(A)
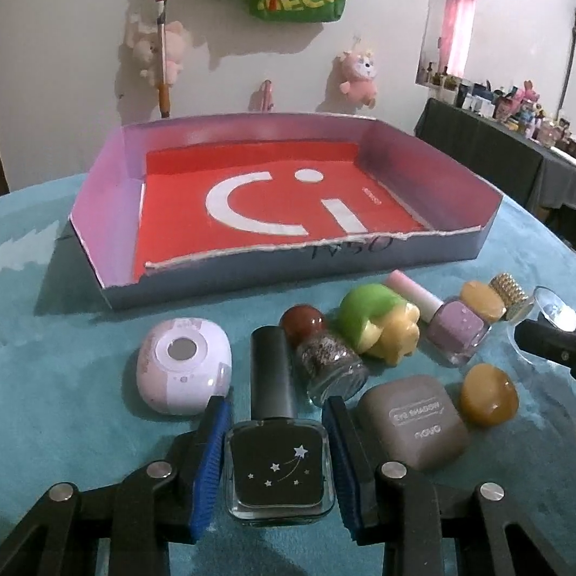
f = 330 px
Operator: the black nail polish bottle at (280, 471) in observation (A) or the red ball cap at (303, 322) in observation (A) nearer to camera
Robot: the black nail polish bottle
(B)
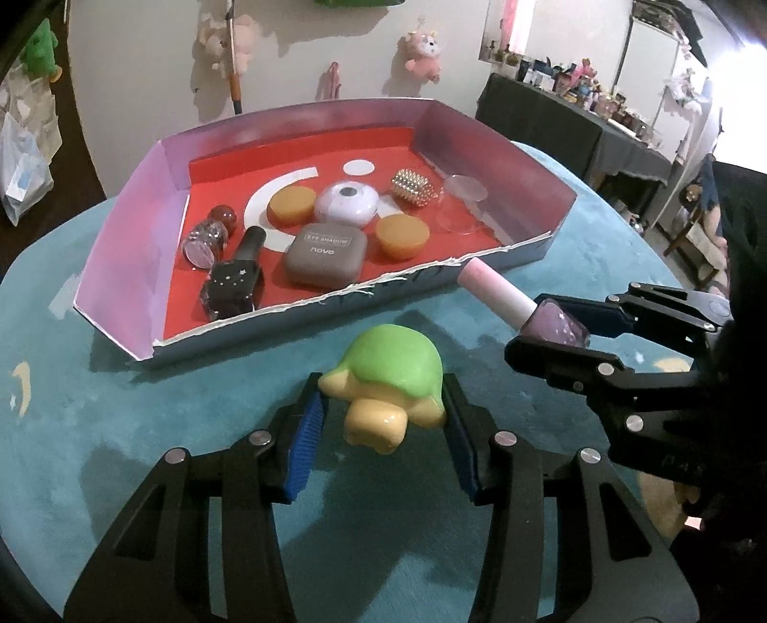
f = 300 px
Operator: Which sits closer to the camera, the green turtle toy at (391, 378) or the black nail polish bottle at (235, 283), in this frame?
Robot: the green turtle toy
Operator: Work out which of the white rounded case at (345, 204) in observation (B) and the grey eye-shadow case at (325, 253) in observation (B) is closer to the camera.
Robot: the grey eye-shadow case
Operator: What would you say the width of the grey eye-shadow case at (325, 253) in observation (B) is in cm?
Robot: about 4.8 cm
